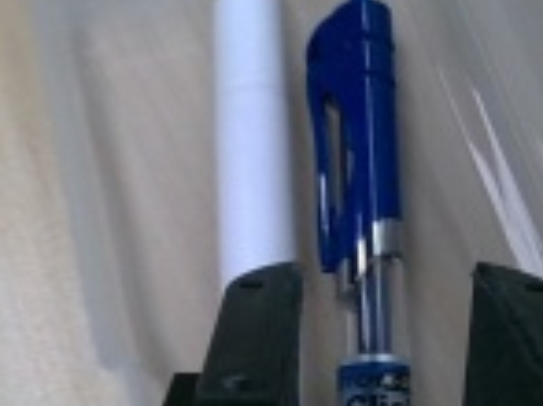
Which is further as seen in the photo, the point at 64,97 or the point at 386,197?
the point at 64,97

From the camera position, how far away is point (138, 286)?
0.14 metres

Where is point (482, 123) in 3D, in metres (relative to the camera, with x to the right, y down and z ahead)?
(0.039, -0.015, 0.149)

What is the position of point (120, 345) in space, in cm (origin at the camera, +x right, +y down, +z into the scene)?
(-2.6, 2.5, 13.7)

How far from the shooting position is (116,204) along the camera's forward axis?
148mm

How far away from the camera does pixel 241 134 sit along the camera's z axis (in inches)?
5.36

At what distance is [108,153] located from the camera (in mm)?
152

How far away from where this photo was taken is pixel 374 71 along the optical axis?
14.1 centimetres

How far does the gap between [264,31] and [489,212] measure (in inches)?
2.01

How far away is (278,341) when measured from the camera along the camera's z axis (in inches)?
3.15

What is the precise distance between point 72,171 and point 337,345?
59 mm

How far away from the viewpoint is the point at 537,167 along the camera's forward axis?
0.473 feet

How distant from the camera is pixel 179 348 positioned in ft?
0.45

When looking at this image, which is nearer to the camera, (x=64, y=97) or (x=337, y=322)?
(x=337, y=322)

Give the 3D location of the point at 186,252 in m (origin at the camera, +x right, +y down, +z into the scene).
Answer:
(-0.015, 0.009, 0.143)

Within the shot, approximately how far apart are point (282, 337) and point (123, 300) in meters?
0.07

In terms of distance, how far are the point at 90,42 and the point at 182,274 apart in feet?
0.17

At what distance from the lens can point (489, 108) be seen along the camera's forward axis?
0.15m

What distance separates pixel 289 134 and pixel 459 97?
0.116ft

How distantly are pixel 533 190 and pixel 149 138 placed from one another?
0.07 m
